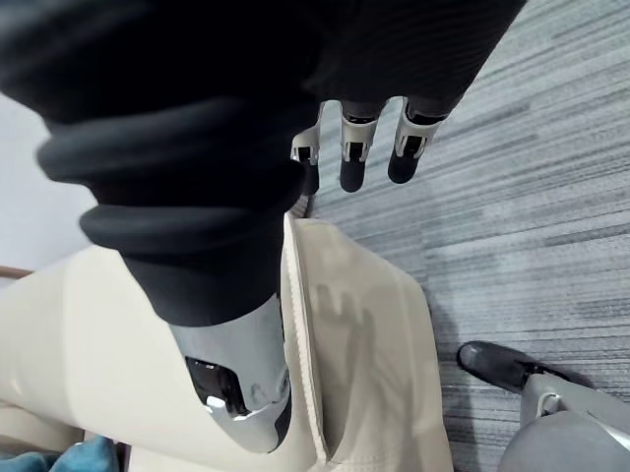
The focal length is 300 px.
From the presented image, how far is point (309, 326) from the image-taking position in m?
0.290

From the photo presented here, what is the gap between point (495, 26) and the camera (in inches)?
2.37

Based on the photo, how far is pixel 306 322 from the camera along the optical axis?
287mm

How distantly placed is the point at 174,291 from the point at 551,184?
0.699 metres

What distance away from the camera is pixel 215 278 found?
6.1cm

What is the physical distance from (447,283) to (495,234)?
0.131 m

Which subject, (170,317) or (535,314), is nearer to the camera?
(170,317)

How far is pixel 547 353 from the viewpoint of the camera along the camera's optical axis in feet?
1.622

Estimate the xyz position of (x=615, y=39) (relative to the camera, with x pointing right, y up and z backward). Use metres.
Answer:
(0.606, 0.409, -0.556)

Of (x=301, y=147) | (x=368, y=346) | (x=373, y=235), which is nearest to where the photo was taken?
(x=301, y=147)

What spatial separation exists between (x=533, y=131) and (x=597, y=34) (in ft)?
0.787

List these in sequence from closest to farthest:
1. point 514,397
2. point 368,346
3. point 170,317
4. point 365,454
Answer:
point 170,317, point 365,454, point 368,346, point 514,397

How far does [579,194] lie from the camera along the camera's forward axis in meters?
0.525

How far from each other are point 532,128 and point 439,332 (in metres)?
0.452

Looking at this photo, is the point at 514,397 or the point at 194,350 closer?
the point at 194,350

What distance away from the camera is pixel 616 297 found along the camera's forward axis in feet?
1.529

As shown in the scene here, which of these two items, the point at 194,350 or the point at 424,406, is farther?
the point at 424,406

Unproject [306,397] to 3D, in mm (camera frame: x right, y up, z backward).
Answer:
(-1, -133, -262)

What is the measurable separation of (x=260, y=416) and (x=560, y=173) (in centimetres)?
69.4

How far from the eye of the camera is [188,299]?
0.207 ft

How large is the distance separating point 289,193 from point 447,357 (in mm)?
615

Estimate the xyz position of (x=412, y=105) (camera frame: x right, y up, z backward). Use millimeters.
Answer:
(40, 54, -112)

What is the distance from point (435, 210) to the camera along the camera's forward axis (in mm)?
653
